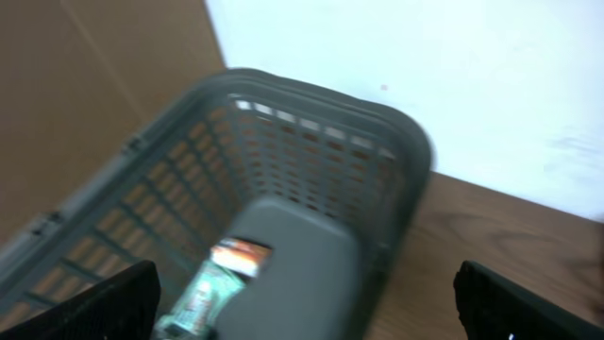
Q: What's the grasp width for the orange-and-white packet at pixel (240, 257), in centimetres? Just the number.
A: 4.9
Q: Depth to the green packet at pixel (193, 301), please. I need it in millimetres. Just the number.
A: 433
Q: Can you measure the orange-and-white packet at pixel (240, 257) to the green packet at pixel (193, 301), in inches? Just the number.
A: 3.4
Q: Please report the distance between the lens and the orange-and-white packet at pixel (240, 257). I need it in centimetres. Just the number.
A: 45.5
